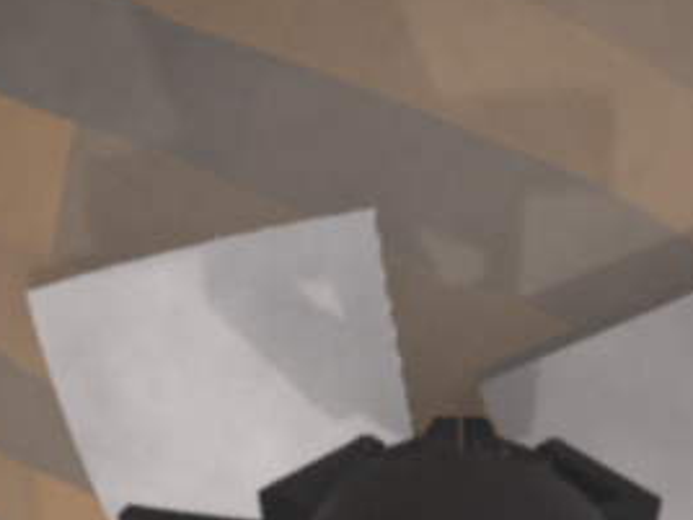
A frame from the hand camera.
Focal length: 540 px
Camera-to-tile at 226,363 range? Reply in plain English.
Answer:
Somewhere near 0.140 m.
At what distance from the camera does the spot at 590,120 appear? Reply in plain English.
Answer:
Estimated at 0.122 m.
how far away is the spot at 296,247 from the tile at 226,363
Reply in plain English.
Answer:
Looks like 0.036 m.
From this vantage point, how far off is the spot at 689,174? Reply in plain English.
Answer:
0.119 m from the camera.
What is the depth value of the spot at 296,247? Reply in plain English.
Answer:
Maybe 0.132 m.
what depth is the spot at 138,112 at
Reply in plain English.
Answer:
Its depth is about 0.137 m.
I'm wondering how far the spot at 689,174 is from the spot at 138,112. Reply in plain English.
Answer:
Close to 0.145 m.
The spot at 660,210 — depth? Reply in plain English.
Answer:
Roughly 0.122 m.
